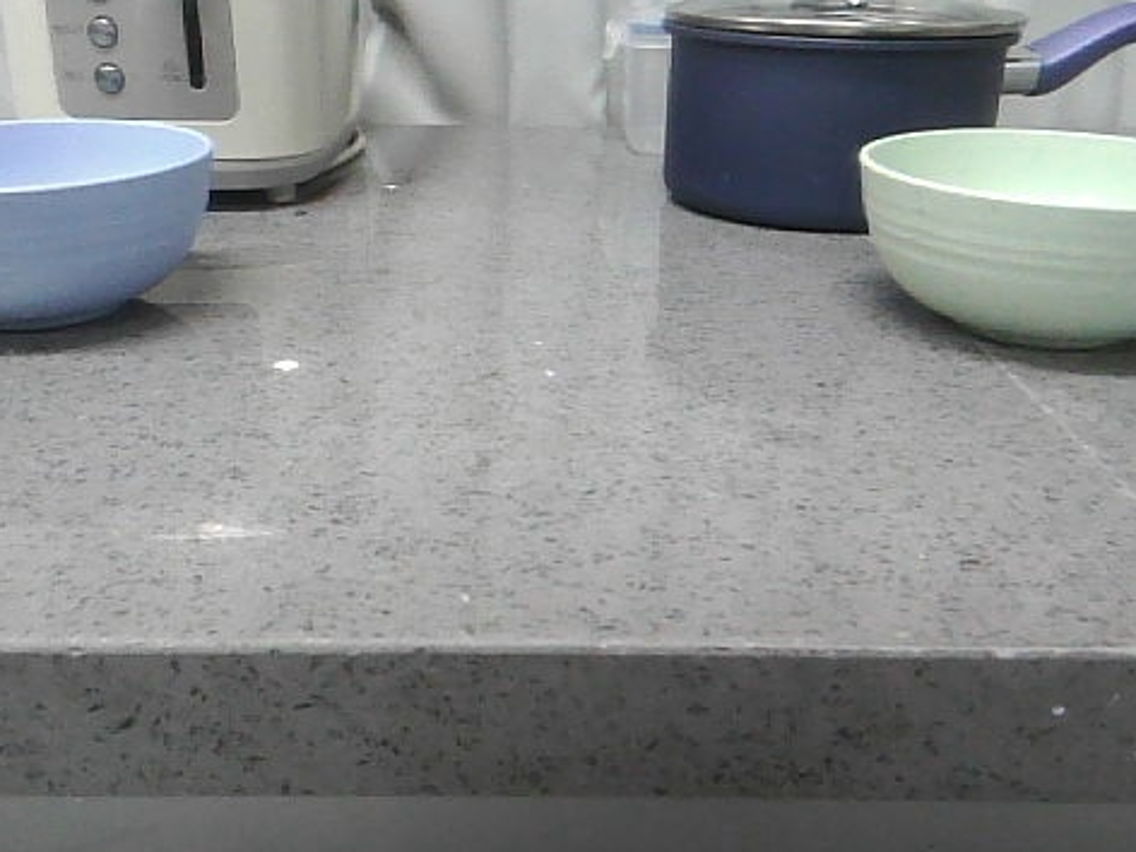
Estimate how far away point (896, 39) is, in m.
0.509
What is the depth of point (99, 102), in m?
0.557
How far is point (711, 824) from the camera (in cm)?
28.6
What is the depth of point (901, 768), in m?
0.255
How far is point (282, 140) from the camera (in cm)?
57.5
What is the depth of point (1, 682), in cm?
24.7
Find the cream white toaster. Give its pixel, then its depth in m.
(220, 10), 0.542 m
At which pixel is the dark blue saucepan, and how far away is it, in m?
(778, 95), 0.528 m
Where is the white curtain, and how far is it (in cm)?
(489, 1), 83.6 cm
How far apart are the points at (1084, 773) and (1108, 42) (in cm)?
45.1
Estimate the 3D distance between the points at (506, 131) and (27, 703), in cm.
67.5
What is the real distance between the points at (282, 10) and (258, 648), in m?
0.403
